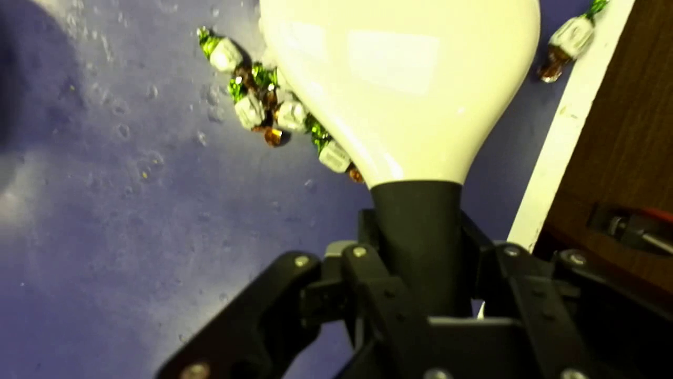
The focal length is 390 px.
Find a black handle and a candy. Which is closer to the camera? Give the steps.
Black handle: at (417, 206), depth ≈ 13.9 cm
Candy: at (221, 50), depth ≈ 28.1 cm
Depths: 13.9 < 28.1
Closer: black handle
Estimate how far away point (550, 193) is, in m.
0.274
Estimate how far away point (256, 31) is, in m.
0.284
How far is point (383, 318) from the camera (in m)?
0.088
